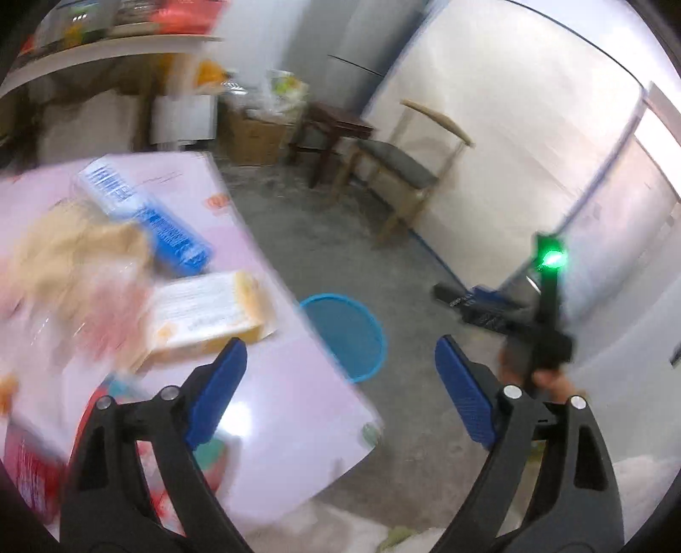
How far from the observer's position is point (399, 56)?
1348 mm

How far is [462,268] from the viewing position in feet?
4.70

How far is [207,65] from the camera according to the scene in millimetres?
1040

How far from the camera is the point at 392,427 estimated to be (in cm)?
72.7

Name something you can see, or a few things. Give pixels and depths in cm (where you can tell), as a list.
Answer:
- tan crumpled mass (72,247)
- blue-and-white carton (145,213): 22.0 cm
- basket (362,340): 73.2 cm
- yellow-and-white box (209,315): 22.2 cm
- pink desk (290,426): 21.4 cm

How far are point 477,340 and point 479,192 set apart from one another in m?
0.81

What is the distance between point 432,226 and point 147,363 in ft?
5.10

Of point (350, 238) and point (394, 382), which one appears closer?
point (394, 382)

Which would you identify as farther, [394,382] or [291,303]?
[394,382]

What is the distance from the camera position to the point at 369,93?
1631 mm

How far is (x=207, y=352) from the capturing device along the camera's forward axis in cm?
22.7

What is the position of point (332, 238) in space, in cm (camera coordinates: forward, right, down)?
(123.7, -4.4, -15.4)

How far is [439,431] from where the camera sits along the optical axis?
0.77m

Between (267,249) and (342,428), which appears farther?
(267,249)

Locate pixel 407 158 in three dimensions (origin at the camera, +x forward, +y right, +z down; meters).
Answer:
(1.280, 0.357, -0.608)

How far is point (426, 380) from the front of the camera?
905 millimetres

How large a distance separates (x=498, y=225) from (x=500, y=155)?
391 millimetres

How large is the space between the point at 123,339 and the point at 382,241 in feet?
4.33
